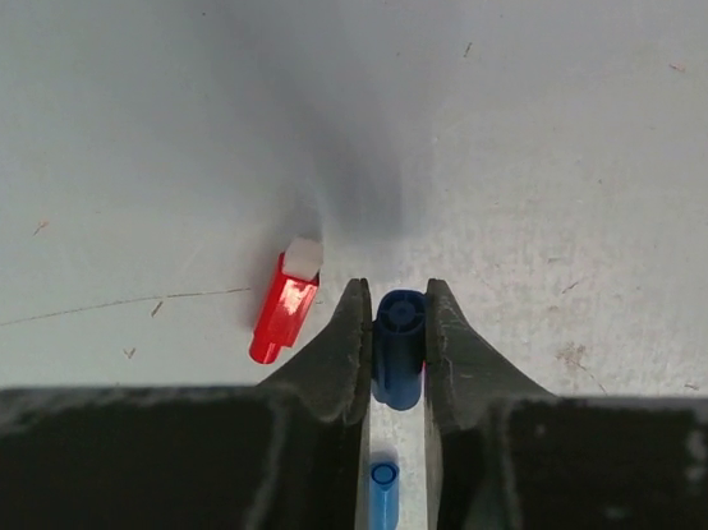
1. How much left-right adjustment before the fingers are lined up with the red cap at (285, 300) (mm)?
32 millimeters to the left
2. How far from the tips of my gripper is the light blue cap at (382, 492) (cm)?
9.8 centimeters
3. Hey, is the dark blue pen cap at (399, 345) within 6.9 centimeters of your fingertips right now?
Yes
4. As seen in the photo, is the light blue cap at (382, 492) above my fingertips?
No
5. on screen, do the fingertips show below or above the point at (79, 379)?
Above
